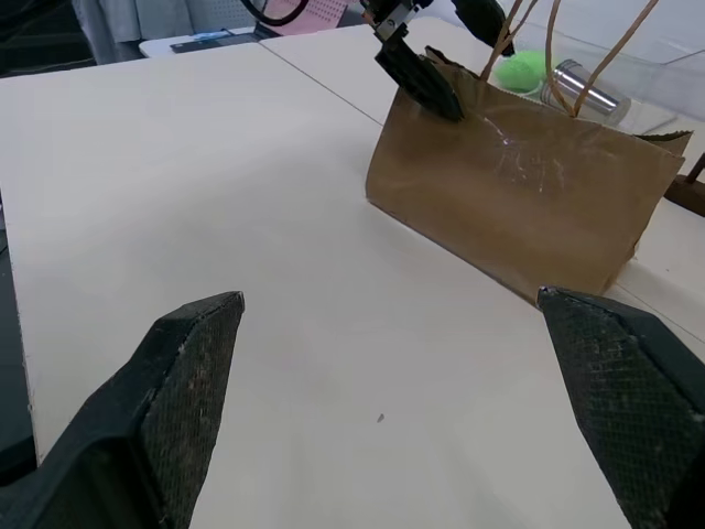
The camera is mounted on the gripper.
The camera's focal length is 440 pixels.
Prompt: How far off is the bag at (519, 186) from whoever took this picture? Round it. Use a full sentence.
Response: Along the camera's viewing axis, the bag at (519, 186) is 0.30 meters out.

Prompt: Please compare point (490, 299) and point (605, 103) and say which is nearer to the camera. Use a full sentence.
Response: In this photo, of point (490, 299) and point (605, 103), the one closer to the camera is point (490, 299).

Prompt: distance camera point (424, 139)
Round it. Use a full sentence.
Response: The camera depth at point (424, 139) is 0.34 meters.

